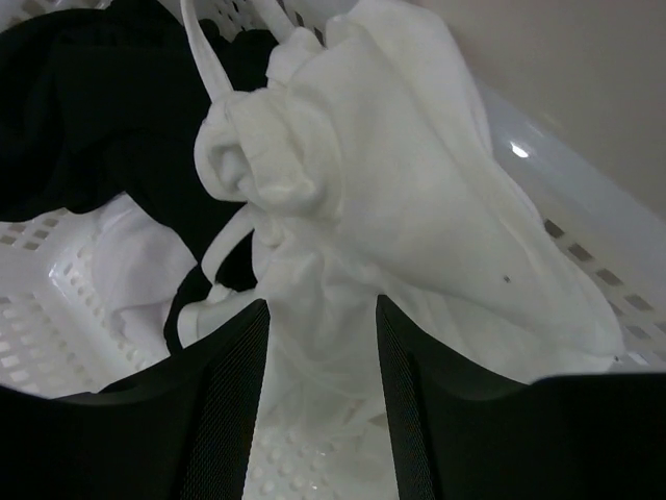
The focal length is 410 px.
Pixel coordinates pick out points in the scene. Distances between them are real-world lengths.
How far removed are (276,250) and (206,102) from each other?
0.063 m

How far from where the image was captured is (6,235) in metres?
0.224

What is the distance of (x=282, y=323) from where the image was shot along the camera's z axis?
15.7 cm

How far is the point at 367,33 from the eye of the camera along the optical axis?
0.428 feet

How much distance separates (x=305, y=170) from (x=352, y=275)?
0.133 feet

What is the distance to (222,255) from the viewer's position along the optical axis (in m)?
0.164

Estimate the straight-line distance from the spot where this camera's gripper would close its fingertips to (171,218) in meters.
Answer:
0.088

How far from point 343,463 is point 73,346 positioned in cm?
17.9

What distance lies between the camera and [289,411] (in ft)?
0.644

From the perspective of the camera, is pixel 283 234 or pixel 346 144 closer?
pixel 346 144

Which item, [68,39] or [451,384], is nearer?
[451,384]

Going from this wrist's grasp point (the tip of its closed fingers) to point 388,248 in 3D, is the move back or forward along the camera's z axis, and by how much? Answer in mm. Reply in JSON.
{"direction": "back", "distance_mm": 22}

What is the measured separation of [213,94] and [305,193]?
0.159ft

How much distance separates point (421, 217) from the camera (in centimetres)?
12.2

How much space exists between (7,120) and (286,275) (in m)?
0.149

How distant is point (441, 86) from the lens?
0.126m

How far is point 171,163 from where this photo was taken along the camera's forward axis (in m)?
0.174

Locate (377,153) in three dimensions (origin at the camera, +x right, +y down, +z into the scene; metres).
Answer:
(0.013, -0.030, 0.125)

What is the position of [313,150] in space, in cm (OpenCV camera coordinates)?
(-0.6, -3.2, 12.6)

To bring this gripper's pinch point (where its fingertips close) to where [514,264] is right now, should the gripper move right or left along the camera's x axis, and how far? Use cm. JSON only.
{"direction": "right", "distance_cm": 5.9}

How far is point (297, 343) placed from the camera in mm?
162

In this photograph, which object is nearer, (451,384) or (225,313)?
(451,384)

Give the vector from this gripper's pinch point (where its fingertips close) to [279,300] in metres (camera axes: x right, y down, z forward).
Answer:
(-0.015, -0.002, 0.001)

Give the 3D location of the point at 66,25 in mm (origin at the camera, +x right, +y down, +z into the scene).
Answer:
(-122, -103, 183)

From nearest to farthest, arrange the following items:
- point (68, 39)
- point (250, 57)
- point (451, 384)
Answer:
point (451, 384) < point (250, 57) < point (68, 39)

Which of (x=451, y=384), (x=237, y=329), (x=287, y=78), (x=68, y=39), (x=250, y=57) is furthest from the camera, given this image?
(x=68, y=39)

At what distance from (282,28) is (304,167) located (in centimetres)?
6.5
